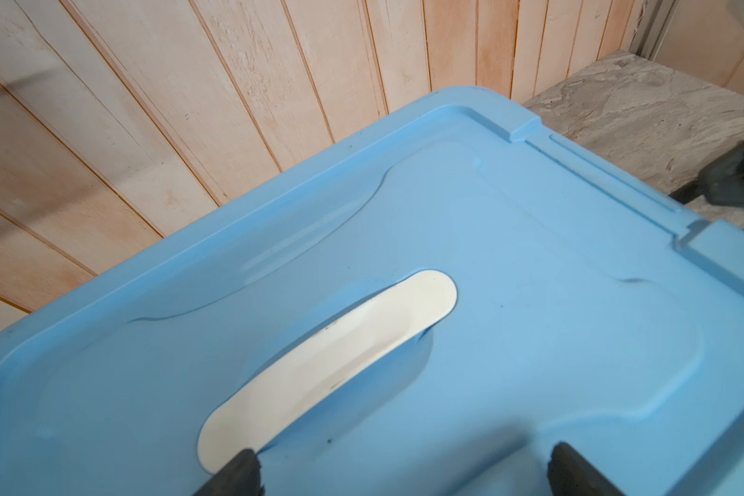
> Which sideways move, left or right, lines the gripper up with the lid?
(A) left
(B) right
B
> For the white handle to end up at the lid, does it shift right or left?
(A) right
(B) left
A
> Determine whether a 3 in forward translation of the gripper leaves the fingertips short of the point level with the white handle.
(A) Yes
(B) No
B
